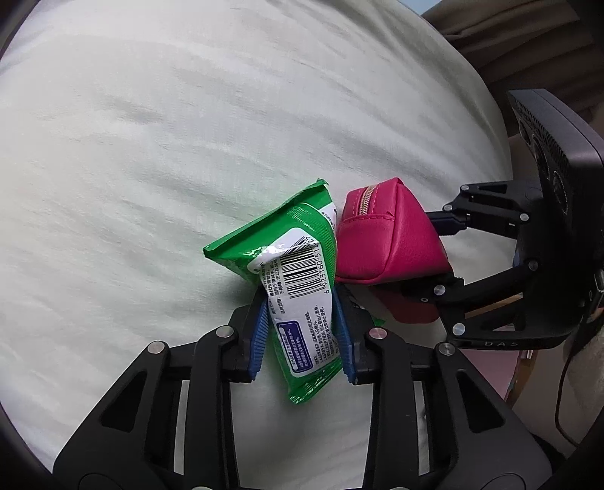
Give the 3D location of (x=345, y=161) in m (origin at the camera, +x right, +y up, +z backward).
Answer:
(0.030, 0.048, -0.152)

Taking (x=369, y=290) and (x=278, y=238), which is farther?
(x=369, y=290)

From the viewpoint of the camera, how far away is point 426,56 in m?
0.235

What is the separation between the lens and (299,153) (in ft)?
0.449

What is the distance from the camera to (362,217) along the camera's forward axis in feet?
0.343

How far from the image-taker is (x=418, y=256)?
10.0 cm

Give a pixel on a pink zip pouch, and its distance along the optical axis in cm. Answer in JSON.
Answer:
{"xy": [385, 238], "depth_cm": 9.6}

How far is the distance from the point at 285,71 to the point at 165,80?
84mm

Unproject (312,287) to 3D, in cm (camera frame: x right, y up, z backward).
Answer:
(0.4, -2.2, -9.3)

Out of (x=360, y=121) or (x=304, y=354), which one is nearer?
(x=304, y=354)

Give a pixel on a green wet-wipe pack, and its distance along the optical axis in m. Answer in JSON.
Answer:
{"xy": [291, 264], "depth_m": 0.091}

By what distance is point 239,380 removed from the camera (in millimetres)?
65

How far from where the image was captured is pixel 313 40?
0.157m

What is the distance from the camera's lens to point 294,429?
11.5 centimetres

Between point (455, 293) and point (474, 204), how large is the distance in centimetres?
6.2

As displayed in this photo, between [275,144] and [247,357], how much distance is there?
0.369 ft

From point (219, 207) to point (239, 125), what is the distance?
0.165ft

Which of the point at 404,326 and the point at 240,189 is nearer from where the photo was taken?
the point at 240,189

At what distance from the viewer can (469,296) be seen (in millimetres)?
96
